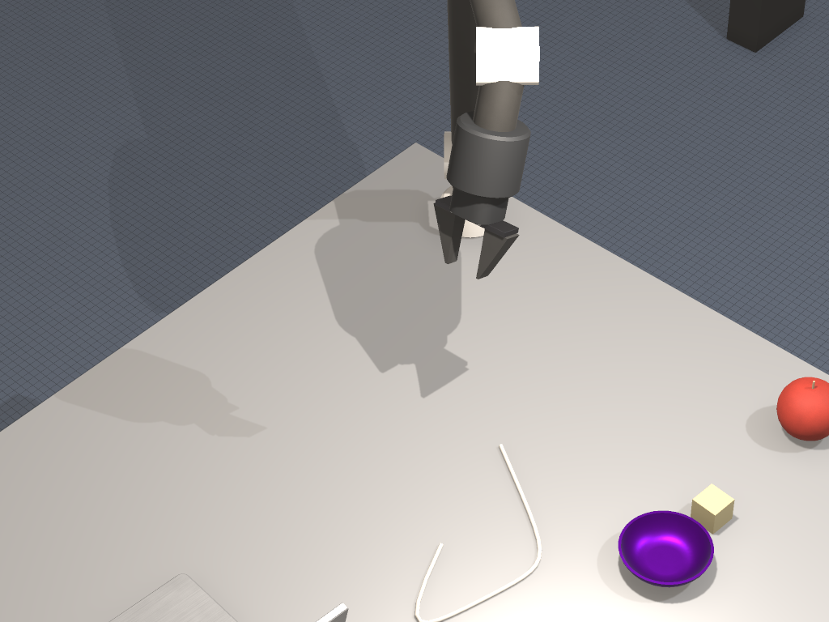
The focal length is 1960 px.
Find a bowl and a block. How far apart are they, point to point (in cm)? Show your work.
Bowl: at (665, 548), depth ≈ 200.7 cm
Block: at (712, 509), depth ≈ 200.9 cm
Offset across the image ≈ 6.3 cm
Depth offset = 200.9 − 200.7 = 0.2 cm
Total distance = √(offset across the image² + depth offset²) = √(6.3² + 0.2²) = 6.3 cm
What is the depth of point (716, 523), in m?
2.017
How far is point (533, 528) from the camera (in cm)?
203.3
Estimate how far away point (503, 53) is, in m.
1.856
